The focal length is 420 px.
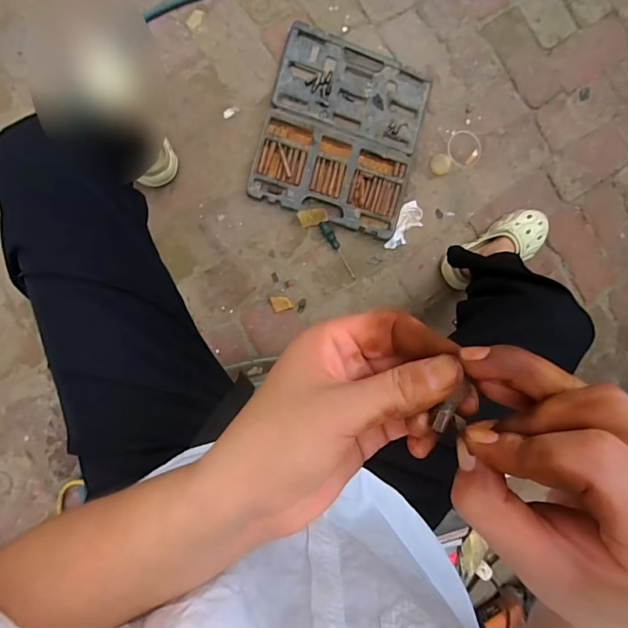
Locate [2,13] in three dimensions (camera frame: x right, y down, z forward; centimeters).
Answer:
(-61.2, -59.1, 83.2)

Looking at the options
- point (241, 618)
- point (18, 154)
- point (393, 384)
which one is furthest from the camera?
point (18, 154)

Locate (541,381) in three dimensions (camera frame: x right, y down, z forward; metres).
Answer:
(0.090, 0.027, 0.168)

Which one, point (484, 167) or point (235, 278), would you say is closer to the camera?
point (235, 278)

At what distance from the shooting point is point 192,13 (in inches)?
35.07

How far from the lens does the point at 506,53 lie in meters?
1.014

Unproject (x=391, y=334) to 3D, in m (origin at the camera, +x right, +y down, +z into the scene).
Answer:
(0.037, 0.010, 0.204)

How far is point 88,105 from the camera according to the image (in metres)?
0.805

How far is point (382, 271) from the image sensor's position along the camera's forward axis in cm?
97.0

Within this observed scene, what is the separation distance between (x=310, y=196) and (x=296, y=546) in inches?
29.39

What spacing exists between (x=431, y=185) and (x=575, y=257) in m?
0.411

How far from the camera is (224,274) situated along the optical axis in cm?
91.0

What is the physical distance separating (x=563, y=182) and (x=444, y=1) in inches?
20.17

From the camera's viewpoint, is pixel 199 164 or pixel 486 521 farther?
pixel 199 164

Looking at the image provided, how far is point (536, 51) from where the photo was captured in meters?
1.029

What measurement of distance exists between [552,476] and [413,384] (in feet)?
0.189

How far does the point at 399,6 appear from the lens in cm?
97.1

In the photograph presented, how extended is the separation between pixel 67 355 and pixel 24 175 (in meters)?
0.185

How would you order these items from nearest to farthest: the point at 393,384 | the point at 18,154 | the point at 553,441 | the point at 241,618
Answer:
1. the point at 553,441
2. the point at 393,384
3. the point at 241,618
4. the point at 18,154

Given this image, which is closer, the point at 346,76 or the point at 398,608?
the point at 398,608

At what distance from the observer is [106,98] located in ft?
2.693

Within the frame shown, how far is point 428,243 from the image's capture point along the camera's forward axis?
990 mm

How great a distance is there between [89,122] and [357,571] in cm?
88.0
